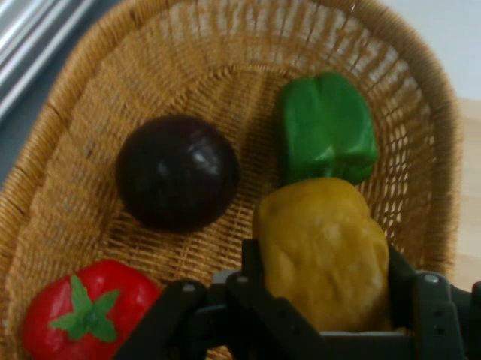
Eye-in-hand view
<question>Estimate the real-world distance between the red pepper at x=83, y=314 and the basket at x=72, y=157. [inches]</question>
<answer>Around 5 inches, point to point.</answer>
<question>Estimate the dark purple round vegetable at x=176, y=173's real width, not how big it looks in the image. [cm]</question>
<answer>Approximately 8 centimetres.</answer>
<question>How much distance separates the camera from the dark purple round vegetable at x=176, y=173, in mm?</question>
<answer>I'd estimate 269 millimetres.</answer>
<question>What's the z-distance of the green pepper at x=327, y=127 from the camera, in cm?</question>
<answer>Approximately 30 centimetres.</answer>
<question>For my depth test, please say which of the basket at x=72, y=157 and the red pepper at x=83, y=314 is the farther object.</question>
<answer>The basket is farther.</answer>
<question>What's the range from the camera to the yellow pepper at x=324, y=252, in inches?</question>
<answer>Roughly 6 inches.</answer>
